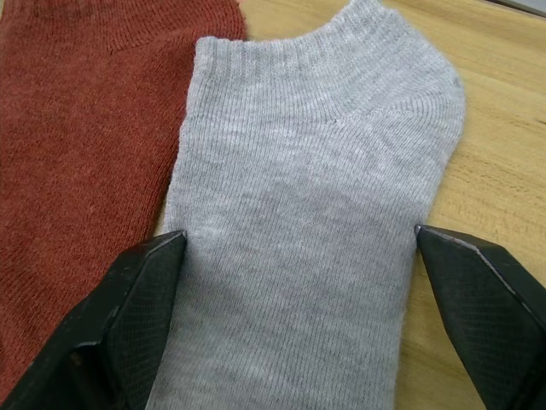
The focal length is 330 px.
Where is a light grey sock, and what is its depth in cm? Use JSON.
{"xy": [319, 137], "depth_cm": 10.6}
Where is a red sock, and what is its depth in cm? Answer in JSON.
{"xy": [95, 72], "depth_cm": 11.8}
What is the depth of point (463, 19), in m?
0.123
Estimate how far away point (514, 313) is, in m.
0.062
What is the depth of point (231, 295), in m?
0.088
